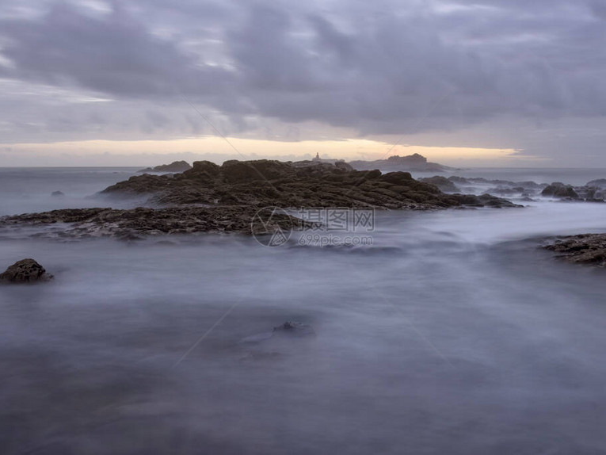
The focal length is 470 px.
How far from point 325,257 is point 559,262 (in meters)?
5.67

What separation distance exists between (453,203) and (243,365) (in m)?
20.0

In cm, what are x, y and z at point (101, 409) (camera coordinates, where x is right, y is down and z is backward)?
(-199, 179, -464)

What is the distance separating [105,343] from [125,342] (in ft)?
0.85

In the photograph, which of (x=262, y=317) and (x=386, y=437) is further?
(x=262, y=317)

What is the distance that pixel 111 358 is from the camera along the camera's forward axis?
19.4ft

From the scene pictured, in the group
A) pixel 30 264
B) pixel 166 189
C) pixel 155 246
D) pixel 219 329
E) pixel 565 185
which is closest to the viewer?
pixel 219 329

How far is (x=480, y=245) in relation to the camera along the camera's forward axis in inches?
551

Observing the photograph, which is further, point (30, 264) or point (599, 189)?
point (599, 189)

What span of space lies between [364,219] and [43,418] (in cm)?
1488

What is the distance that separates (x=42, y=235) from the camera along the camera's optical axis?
13.7m

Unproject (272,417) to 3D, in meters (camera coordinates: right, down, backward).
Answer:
(-0.29, 1.86, -4.58)

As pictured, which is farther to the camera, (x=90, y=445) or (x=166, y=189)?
(x=166, y=189)

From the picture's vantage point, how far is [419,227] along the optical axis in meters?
17.1

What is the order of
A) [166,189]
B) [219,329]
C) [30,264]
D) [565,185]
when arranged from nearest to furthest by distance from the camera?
[219,329], [30,264], [166,189], [565,185]

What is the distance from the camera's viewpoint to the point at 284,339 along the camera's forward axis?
6523 millimetres

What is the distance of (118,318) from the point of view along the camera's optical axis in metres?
7.51

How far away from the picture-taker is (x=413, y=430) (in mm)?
4403

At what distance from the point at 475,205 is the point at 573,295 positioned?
1626cm

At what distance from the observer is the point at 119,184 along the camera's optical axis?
27.1 meters

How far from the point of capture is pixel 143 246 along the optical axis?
1267cm

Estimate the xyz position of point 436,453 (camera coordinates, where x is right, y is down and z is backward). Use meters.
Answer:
(1.18, 1.99, -4.09)

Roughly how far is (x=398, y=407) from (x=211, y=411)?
191cm
